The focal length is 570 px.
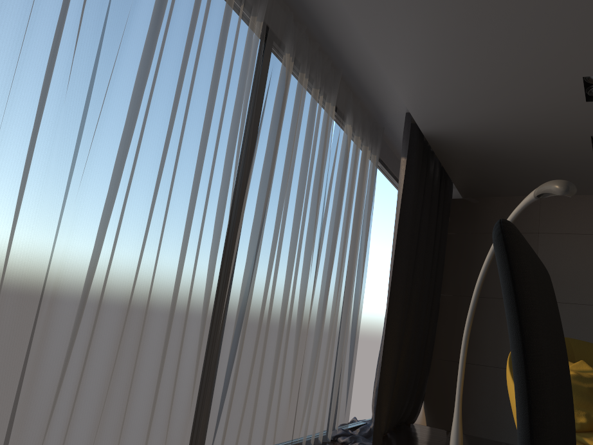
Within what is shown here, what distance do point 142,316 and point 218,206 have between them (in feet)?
2.23

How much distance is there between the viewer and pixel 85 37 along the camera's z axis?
82.7 inches

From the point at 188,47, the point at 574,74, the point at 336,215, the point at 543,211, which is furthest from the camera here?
the point at 543,211

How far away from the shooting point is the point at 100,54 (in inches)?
84.9

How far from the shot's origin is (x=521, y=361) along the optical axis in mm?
665

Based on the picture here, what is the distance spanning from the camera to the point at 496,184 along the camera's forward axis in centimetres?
559

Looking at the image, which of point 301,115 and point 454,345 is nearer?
point 301,115

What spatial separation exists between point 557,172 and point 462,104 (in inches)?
64.0

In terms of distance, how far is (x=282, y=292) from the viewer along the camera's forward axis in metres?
3.53

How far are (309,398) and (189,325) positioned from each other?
1.58 metres

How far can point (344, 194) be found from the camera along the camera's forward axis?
4.44 metres

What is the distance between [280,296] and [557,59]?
7.10ft

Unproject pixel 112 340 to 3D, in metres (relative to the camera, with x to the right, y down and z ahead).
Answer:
(-0.70, 0.45, 2.26)

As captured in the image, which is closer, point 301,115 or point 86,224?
point 86,224

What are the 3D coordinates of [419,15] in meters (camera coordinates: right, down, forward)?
(0.65, -1.10, 2.94)

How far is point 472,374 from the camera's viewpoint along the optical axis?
18.8 feet

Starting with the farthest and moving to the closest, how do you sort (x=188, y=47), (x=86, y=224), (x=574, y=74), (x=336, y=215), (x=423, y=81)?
1. (x=336, y=215)
2. (x=423, y=81)
3. (x=574, y=74)
4. (x=188, y=47)
5. (x=86, y=224)

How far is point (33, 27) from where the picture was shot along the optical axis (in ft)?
6.33

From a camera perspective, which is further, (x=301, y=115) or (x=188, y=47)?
(x=301, y=115)

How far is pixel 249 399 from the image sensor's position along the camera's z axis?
327 centimetres

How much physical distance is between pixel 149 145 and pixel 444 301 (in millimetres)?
4465

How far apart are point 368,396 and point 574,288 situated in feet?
7.45

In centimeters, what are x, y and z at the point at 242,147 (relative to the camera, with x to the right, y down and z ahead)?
(-28, -40, 306)
